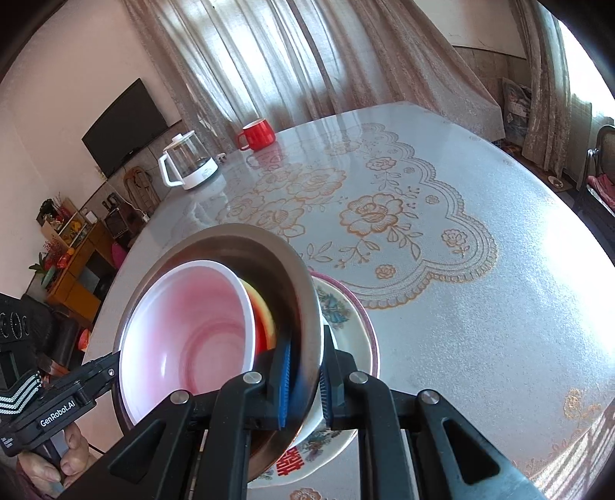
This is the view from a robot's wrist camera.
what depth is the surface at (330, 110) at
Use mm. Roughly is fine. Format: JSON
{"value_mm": 1529}
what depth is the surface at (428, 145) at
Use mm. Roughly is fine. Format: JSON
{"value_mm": 382}
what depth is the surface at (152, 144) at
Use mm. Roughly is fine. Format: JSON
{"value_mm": 1646}
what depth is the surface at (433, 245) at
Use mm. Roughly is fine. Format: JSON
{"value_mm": 237}
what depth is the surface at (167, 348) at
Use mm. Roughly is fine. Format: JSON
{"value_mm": 149}
